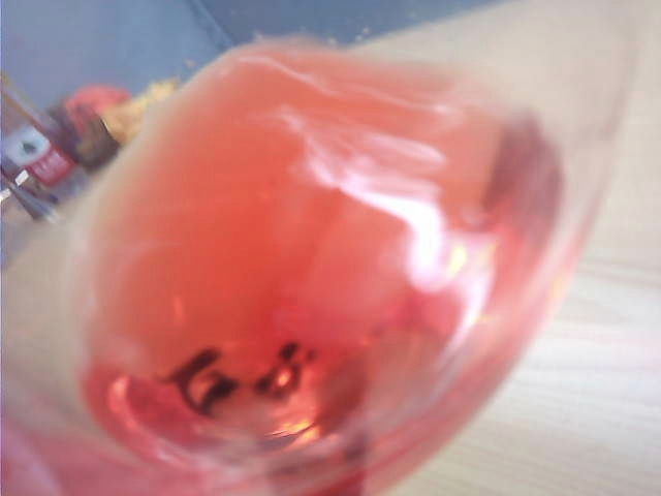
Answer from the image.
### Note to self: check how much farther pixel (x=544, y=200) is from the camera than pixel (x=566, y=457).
8.9 centimetres

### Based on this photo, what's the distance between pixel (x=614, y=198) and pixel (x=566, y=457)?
15.8 centimetres

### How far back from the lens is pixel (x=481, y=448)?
21.9 centimetres

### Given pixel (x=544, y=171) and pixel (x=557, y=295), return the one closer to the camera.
pixel (x=557, y=295)

